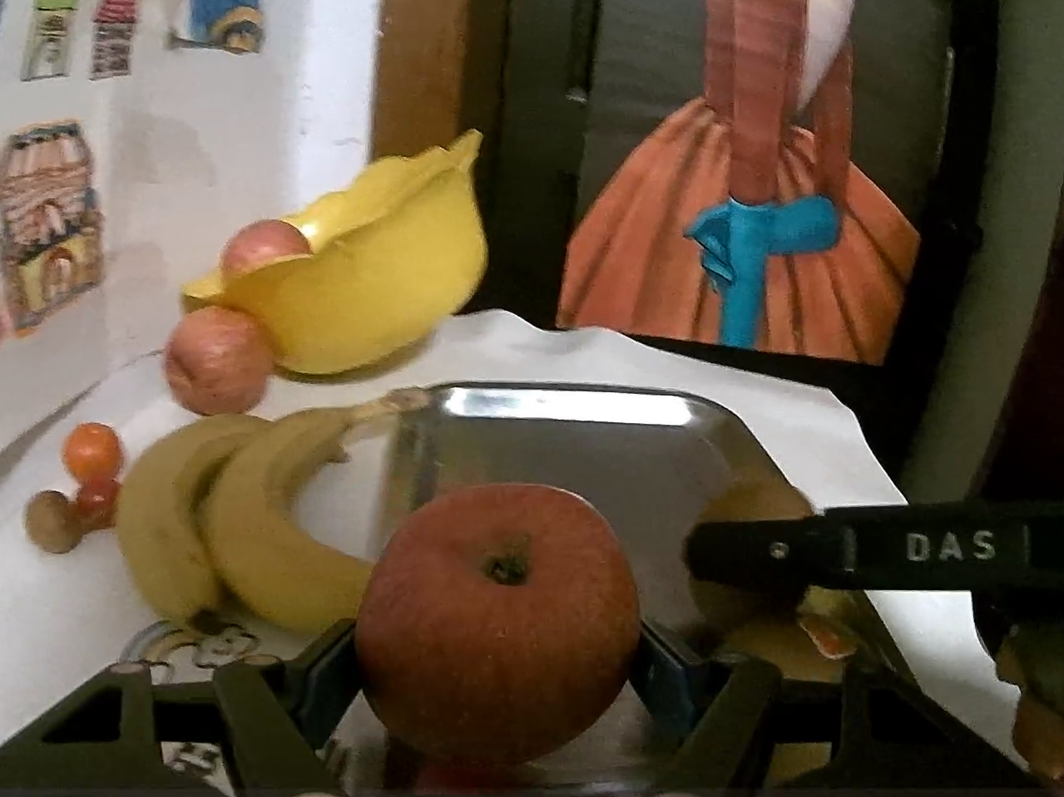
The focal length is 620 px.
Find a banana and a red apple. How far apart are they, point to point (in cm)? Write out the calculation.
Banana: pixel (165, 555), depth: about 20.0 cm
Red apple: pixel (497, 618), depth: about 12.2 cm
Difference across the image: about 11.9 cm
Depth difference = 20.0 - 12.2 = 7.8 cm
Straight-line distance = sqrt(difference across the image^2 + depth difference^2) = sqrt(11.9^2 + 7.8^2) = 14.2 cm
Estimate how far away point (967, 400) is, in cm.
83.4
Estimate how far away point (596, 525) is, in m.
0.141
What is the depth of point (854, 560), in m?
0.125
